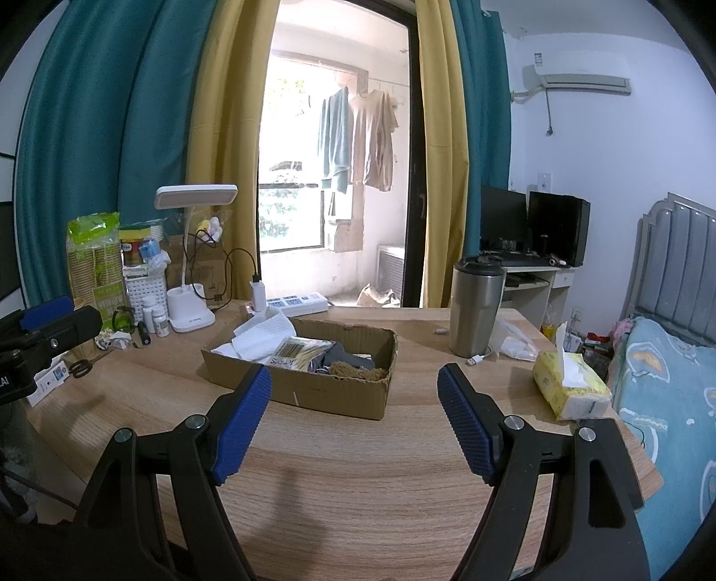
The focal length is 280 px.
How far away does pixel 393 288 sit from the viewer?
105.20 inches

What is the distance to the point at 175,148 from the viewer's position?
616mm

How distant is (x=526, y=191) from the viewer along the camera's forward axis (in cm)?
172.2

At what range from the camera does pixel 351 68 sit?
1.519m

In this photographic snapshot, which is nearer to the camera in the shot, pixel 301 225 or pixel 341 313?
pixel 341 313

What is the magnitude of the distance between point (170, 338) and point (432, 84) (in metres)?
1.253

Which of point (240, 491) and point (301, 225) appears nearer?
point (240, 491)

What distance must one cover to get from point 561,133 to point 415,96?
129.1 cm

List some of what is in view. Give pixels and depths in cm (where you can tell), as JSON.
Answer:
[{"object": "white cloth", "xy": [264, 334], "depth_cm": 38.9}, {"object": "bed", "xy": [662, 402]}, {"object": "steel tumbler", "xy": [474, 309], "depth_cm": 41.0}, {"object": "open cardboard box", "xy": [331, 393], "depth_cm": 30.5}]

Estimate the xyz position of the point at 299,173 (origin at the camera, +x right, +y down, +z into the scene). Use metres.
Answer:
(-0.453, -0.987, 2.119)

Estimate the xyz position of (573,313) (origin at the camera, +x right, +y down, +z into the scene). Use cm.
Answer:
(164.5, 15.9, 158.1)

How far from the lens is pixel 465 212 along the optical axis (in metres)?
1.065

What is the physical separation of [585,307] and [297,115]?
8.208 ft

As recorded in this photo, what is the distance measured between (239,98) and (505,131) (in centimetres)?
152.1

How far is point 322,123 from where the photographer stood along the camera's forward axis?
166.1 centimetres

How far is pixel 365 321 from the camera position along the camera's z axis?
0.595 meters

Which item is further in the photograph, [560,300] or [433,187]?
[560,300]

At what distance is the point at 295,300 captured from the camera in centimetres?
62.9
